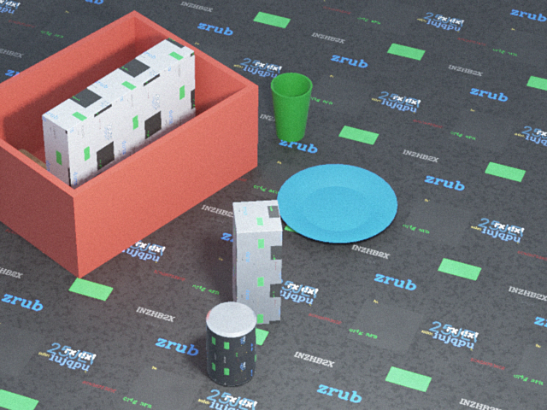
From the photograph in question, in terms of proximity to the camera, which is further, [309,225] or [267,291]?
[309,225]

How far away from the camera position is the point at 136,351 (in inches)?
117.06

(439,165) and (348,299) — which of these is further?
(439,165)

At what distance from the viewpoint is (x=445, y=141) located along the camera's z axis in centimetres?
337.0

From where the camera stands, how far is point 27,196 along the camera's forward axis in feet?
10.13

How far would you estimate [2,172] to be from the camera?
10.203 ft

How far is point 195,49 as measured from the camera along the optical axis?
3275 mm

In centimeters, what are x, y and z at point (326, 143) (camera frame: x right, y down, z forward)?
(9.1, -10.7, 336.2)

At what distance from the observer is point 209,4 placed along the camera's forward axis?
3.67 m

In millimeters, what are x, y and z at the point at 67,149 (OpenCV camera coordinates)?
(-325, -88, 3085)

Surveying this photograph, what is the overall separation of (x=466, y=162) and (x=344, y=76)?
313 millimetres

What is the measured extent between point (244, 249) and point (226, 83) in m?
0.42

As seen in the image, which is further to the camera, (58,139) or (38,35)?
(38,35)

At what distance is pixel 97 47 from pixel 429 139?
0.59m

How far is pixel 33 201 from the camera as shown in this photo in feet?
10.11

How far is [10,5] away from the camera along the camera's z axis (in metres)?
3.66

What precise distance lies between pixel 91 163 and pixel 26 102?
186 millimetres
